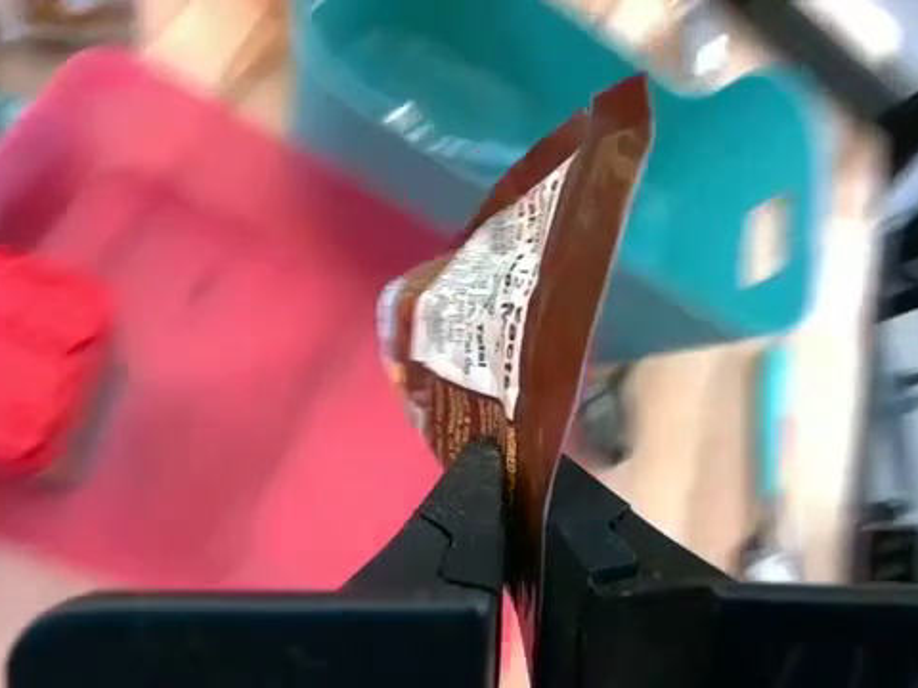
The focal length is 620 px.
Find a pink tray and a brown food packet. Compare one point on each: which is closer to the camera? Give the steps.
Pink tray: pixel (257, 474), depth ≈ 28.8 cm
Brown food packet: pixel (486, 314), depth ≈ 11.3 cm
Compare the depths: 11.3 < 28.8
Closer to the camera: brown food packet
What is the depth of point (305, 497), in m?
0.294
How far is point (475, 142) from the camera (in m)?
0.393
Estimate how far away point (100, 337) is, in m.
0.204
